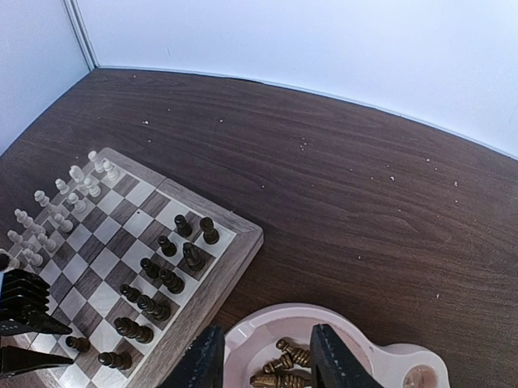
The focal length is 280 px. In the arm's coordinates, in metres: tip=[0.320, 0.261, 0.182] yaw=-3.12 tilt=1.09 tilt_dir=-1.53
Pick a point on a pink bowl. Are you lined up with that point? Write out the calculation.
Pink bowl: at (257, 330)
Going straight down, the gripper lands at: (275, 362)
Error right in the image ≈ -0.013 m
Error up in the image ≈ 0.026 m
Image right, in the arm's axes = (cos(yaw), sin(yaw)) = (cos(-3.12), sin(-3.12)) = (-1.000, -0.022)
Image up, in the arm's axes = (-sin(yaw), cos(yaw)) = (0.022, -1.000)
Move = error right * image right + error up * image up = -0.013 * (-1.000, -0.022) + 0.026 * (0.022, -1.000) = (0.014, -0.026) m
Target = tip + move = (0.320, 0.261) + (0.014, -0.026) = (0.334, 0.235) m
Length of the move = sqrt(0.014^2 + (-0.026)^2) = 0.030 m
Lined up (within 0.02 m)? 0.030 >= 0.02, so no
